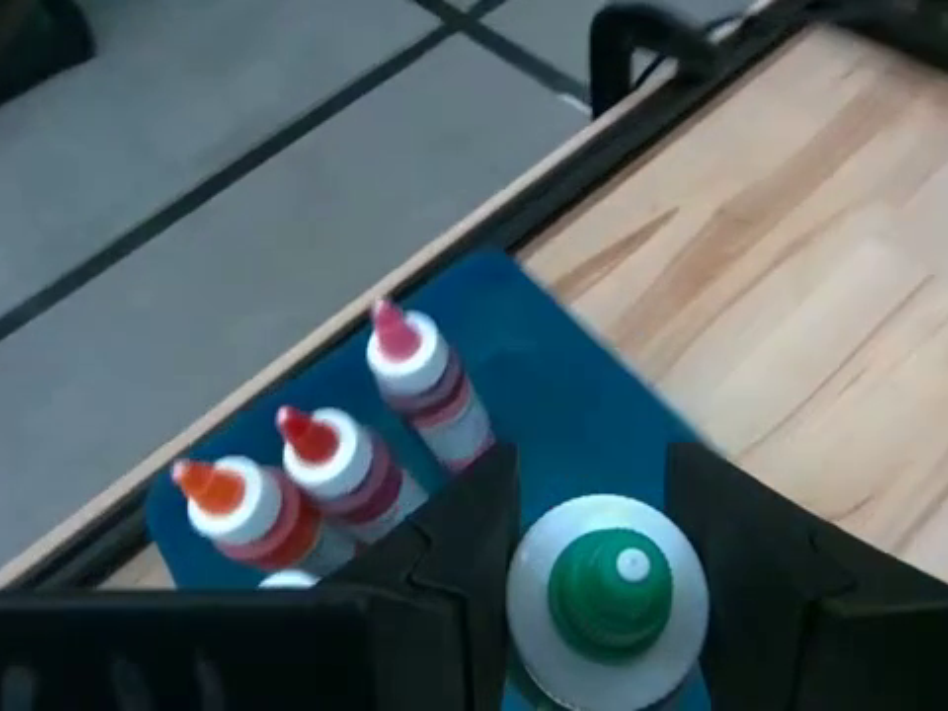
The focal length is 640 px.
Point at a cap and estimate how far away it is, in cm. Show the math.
Location: (609, 589)
Edges: (610, 530), (610, 662)
Size in pixels = 662 - 530 = 132 px
True size ~ 1.6 cm
Distance from the camera = focal length * true size / size in pixels = 640 * 1.6 / 132 = 7.8 cm
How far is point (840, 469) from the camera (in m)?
0.290
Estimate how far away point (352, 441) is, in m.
0.216
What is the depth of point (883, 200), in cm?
36.2
